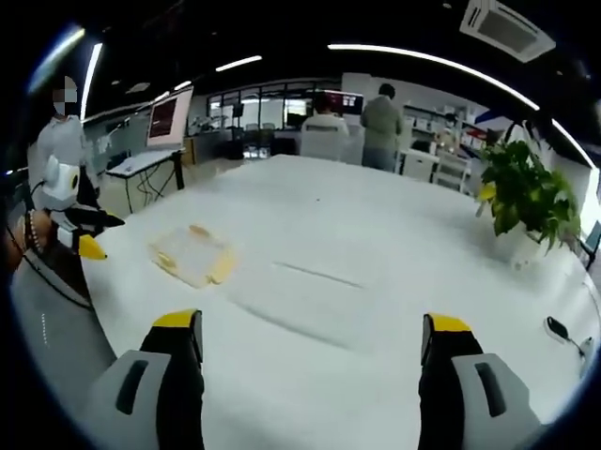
Next: point (405, 383) or point (424, 339), which is closer to the camera?
=> point (424, 339)
Distance of point (197, 171) relative to point (375, 216), in cm?
=> around 442.8 cm
What's the camera's distance to point (211, 264), in cm?
=> around 31.5 cm
Work out how far point (322, 158) is from the camera's viewpoint. Give it in cm.
=> around 151.9 cm
So how far away from us is point (375, 216) in this picture, in cm?
=> around 51.9 cm
Quick one: depth of point (313, 308), in cm?
=> around 25.9 cm
Camera distance of point (197, 171), in cm?
=> around 383.4 cm
